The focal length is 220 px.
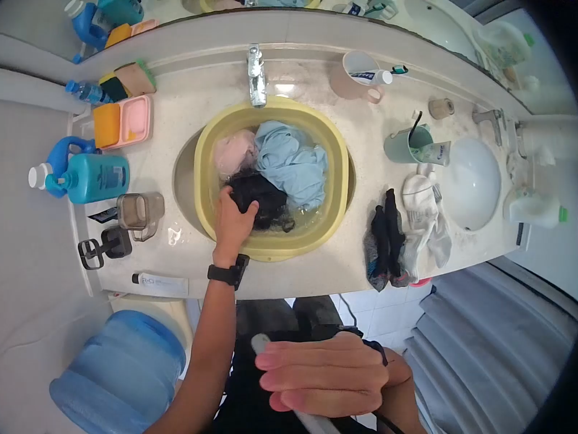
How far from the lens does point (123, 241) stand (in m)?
0.446

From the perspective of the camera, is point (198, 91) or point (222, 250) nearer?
point (222, 250)

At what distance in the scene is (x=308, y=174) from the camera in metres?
0.499

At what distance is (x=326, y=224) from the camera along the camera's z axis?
0.519 m

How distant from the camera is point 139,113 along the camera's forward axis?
0.378 metres

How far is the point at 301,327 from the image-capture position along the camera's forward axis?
0.530m

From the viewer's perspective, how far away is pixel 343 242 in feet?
1.699

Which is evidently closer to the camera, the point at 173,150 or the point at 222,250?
the point at 222,250

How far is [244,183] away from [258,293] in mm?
271

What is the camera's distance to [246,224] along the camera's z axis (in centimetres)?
41.4

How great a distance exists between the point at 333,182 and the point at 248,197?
206 mm

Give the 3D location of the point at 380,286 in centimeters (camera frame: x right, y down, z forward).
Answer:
(24.3, 17.7, 52.4)

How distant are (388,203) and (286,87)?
351 millimetres

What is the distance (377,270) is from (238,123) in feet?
1.609

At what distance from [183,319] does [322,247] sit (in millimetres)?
425

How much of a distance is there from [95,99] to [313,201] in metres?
0.614

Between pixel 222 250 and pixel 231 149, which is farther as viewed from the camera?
pixel 231 149

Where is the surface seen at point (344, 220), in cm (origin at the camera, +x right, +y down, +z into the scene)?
(12.9, 0.9, 50.8)

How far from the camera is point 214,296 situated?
346mm

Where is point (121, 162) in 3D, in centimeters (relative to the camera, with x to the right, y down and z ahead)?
(-37.2, -12.8, 38.6)

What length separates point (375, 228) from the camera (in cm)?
49.7
